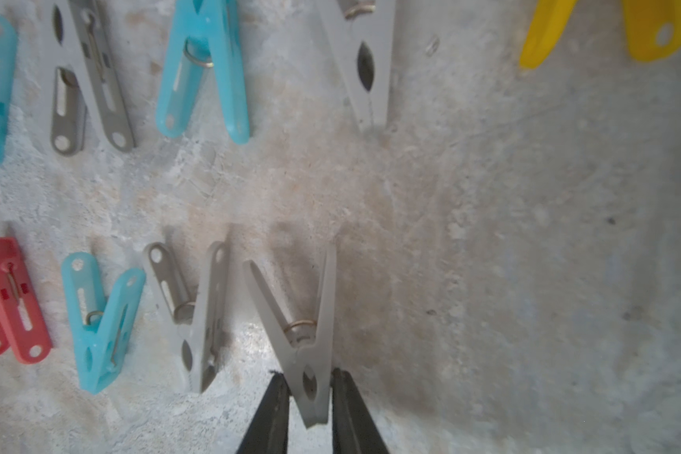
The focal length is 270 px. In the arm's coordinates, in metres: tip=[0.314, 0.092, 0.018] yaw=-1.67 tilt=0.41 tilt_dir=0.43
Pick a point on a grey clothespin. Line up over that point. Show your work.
Grey clothespin: pixel (192, 320)
Where the gripper would land: (312, 381)
Error right in the picture ≈ -0.049 m
Error up in the picture ≈ 0.016 m
Picture right, in the arm's axes = (cos(yaw), sin(yaw)) = (cos(-1.67), sin(-1.67)) = (-0.099, -0.995)
Picture up, in the arm's axes = (-sin(yaw), cos(yaw)) = (0.995, -0.099)
Move = error right × picture right + error up × picture up = -0.049 × (-0.099, -0.995) + 0.016 × (0.995, -0.099) = (0.021, 0.047) m
New position = tip + move = (0.314, 0.092) + (0.021, 0.047) = (0.335, 0.139) m
Length of the move = √(0.021² + 0.047²) = 0.051 m
Lined up already (within 0.02 m)? 0.051 ≥ 0.02, so no
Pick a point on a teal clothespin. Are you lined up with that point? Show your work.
Teal clothespin: pixel (205, 42)
Where the gripper would land: (312, 381)
Error right in the picture ≈ -0.036 m
Error up in the picture ≈ 0.106 m
Picture right, in the arm's axes = (cos(yaw), sin(yaw)) = (cos(-1.67), sin(-1.67)) = (-0.099, -0.995)
Picture up, in the arm's axes = (-sin(yaw), cos(yaw)) = (0.995, -0.099)
Move = error right × picture right + error up × picture up = -0.036 × (-0.099, -0.995) + 0.106 × (0.995, -0.099) = (0.109, 0.025) m
New position = tip + move = (0.314, 0.092) + (0.109, 0.025) = (0.423, 0.117) m
Length of the move = √(0.109² + 0.025²) = 0.112 m
Lined up (within 0.02 m)? 0.112 ≥ 0.02, so no
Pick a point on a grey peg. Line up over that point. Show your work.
Grey peg: pixel (78, 75)
Where the gripper would land: (312, 381)
Error right in the picture ≈ -0.083 m
Error up in the picture ≈ 0.100 m
Picture right, in the arm's axes = (cos(yaw), sin(yaw)) = (cos(-1.67), sin(-1.67)) = (-0.099, -0.995)
Picture up, in the arm's axes = (-sin(yaw), cos(yaw)) = (0.995, -0.099)
Move = error right × picture right + error up × picture up = -0.083 × (-0.099, -0.995) + 0.100 × (0.995, -0.099) = (0.108, 0.073) m
New position = tip + move = (0.314, 0.092) + (0.108, 0.073) = (0.422, 0.165) m
Length of the move = √(0.108² + 0.073²) = 0.130 m
Lined up already (within 0.02 m)? 0.130 ≥ 0.02, so no
